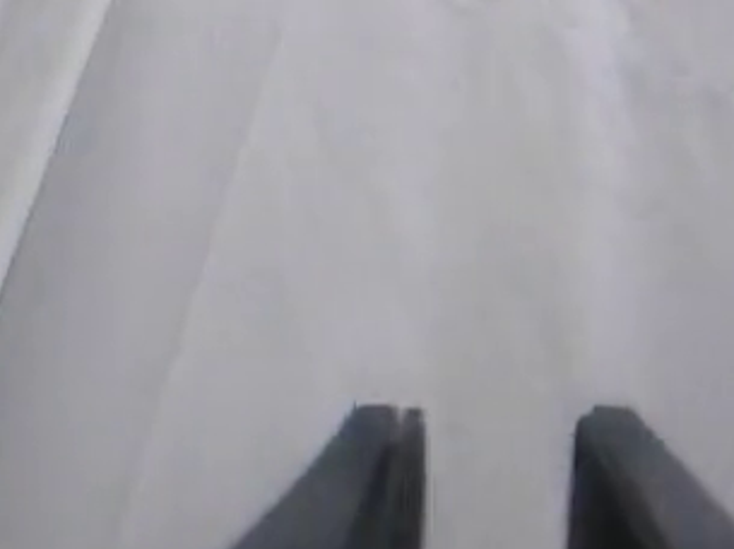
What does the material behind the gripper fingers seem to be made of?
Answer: It looks like fabric or a similar thin sheet material.
For the spot at pixel (196, 506) and the spot at pixel (193, 71), whose distance to the camera is larger?
Answer: The spot at pixel (193, 71)
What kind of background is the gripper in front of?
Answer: It is in front of a plain, pale surface with soft folds and faint lines.
From where this photo was taken, how far away is the white cloth backdrop at (706, 186) (m)?
Answer: Approximately 0.577m
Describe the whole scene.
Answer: A pale grey-white, softly creased expanse fills nearly the whole view, with a few lines running up the left side. Two dark gripper fingers reach in from the bottom edge with a gap between them. No other objects can be seen.
